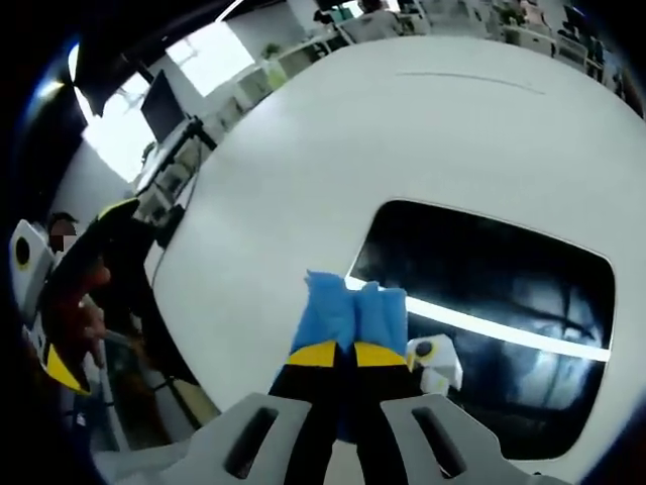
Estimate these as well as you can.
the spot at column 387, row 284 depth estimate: 13.7 centimetres.
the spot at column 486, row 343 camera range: 9.3 centimetres.
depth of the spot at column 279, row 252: 19.5 centimetres.
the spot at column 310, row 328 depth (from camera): 11.5 centimetres.
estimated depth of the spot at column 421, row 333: 11.3 centimetres.
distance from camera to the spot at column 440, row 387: 9.2 centimetres.
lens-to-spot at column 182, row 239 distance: 30.9 centimetres.
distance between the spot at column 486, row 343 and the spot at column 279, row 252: 18.1 centimetres.
